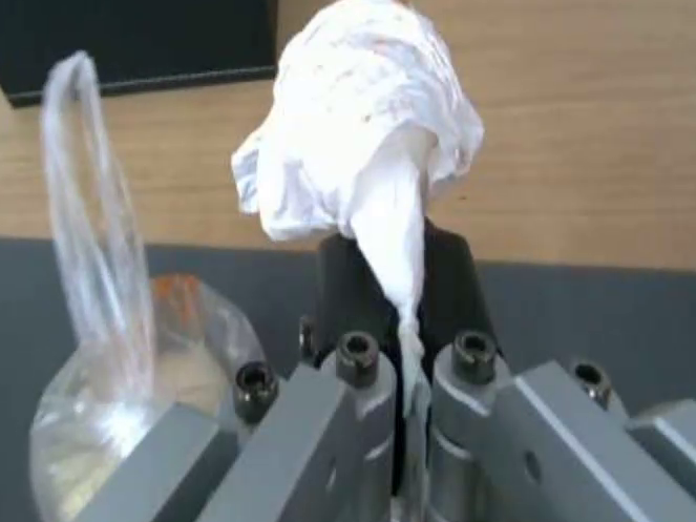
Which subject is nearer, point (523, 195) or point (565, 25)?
point (523, 195)

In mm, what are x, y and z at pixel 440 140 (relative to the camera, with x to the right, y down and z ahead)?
(22, -22, 122)

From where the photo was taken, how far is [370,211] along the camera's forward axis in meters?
0.115

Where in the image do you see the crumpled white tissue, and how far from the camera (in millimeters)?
(362,108), 114 millimeters

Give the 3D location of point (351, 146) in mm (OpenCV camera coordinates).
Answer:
(1, -19, 113)

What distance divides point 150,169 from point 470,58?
0.750ft

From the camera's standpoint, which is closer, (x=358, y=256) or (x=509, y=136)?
(x=358, y=256)

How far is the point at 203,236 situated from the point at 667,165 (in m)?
0.283

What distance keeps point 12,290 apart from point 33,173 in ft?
0.244

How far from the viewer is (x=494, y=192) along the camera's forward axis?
1.013 ft

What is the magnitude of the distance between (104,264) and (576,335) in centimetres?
22.5

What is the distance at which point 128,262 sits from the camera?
0.155 meters

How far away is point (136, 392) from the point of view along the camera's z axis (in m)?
0.155

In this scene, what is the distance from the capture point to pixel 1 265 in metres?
0.300

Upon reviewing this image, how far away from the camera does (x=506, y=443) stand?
0.086 m

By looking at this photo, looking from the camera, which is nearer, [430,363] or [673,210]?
[430,363]

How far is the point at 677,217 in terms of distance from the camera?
0.295 meters

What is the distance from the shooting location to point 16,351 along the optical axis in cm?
27.6
